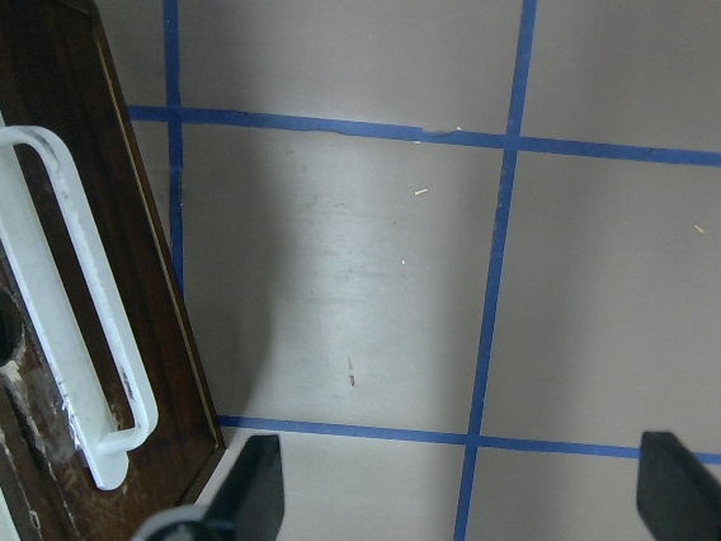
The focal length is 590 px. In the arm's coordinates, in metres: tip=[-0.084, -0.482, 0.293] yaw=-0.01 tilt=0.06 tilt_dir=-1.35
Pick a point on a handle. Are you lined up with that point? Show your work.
Handle: at (105, 445)
Spot straight below the gripper: (435, 254)
Offset right in the picture ≈ -0.173 m
Offset up in the picture ≈ -0.067 m
Picture right, in the arm's axes = (cos(yaw), sin(yaw)) = (cos(-0.01), sin(-0.01)) = (1.000, -0.010)
Picture up, in the arm's axes = (-sin(yaw), cos(yaw)) = (0.010, 1.000)
Move = offset right × picture right + offset up × picture up = -0.173 × (1.000, -0.010) + (-0.067) × (0.010, 1.000) = (-0.174, -0.065) m
New position = tip + move = (-0.084, -0.482) + (-0.174, -0.065) = (-0.258, -0.547) m
Distance to move = √((-0.174)² + (-0.065)²) = 0.186 m
Lined up (within 0.02 m)? 0.186 ≥ 0.02, so no
